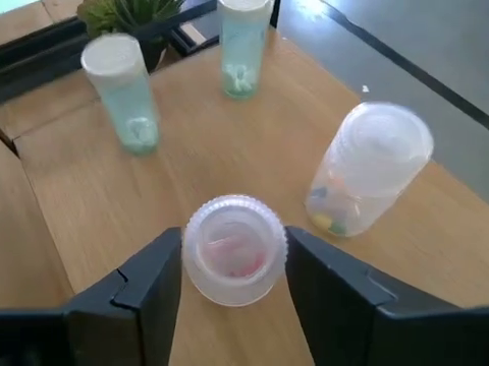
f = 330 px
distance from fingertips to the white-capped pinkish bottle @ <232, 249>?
0.012 metres
